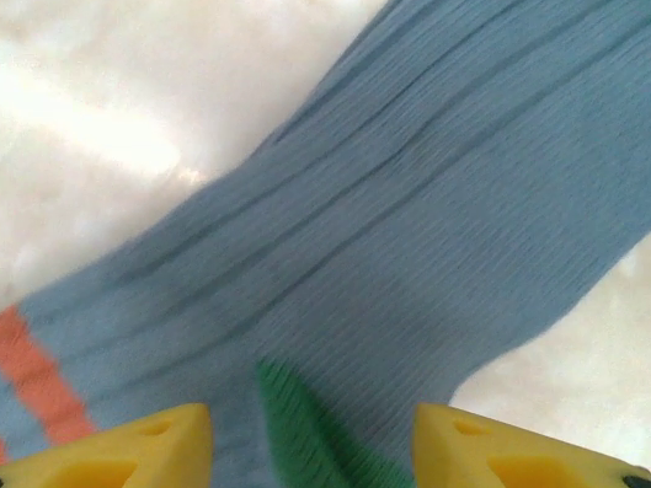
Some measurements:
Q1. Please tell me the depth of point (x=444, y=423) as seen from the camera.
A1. Roughly 0.080 metres from the viewpoint.

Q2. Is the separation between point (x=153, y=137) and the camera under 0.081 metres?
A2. No.

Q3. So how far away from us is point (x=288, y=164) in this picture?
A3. About 0.108 metres.

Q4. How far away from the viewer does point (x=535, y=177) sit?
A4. Depth: 0.116 metres.

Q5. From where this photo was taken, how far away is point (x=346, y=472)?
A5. Roughly 0.116 metres from the viewpoint.

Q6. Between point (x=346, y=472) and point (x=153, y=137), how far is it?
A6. Roughly 0.091 metres.

